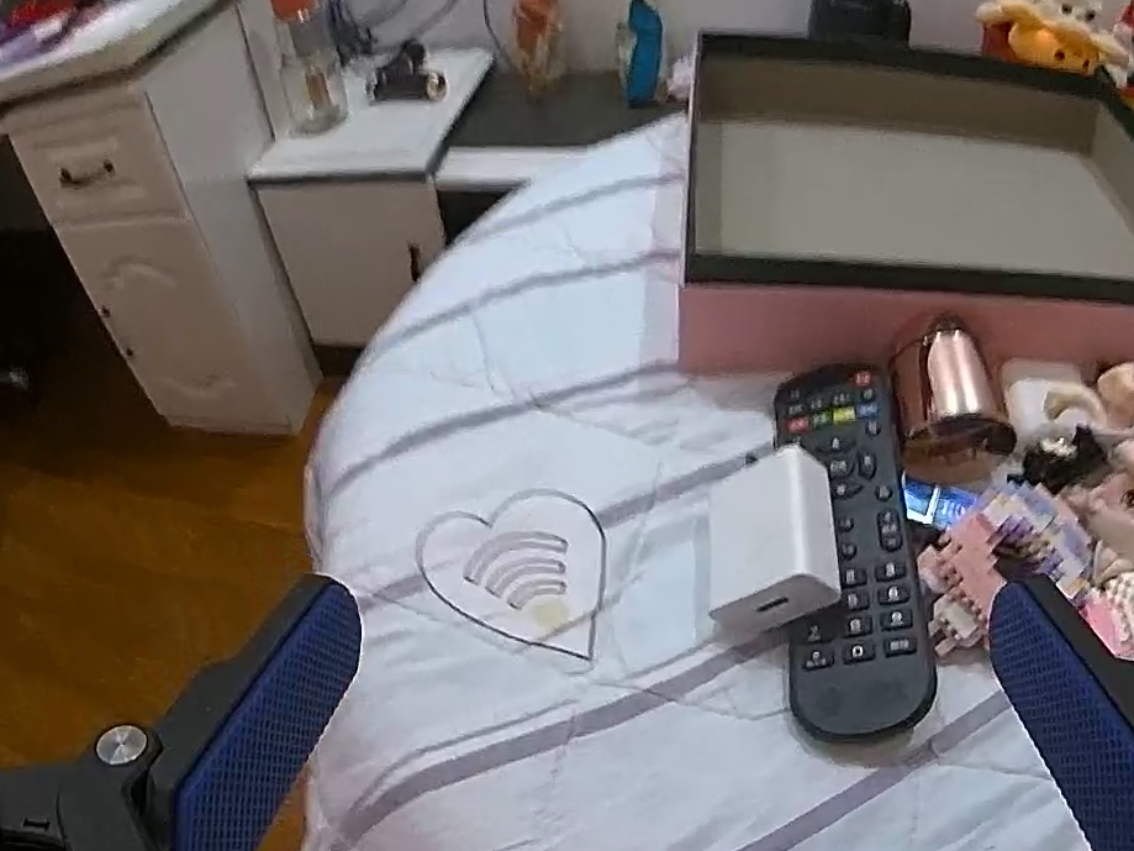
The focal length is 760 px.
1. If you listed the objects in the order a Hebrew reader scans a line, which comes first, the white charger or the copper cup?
the copper cup
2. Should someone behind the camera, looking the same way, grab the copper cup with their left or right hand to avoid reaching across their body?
right
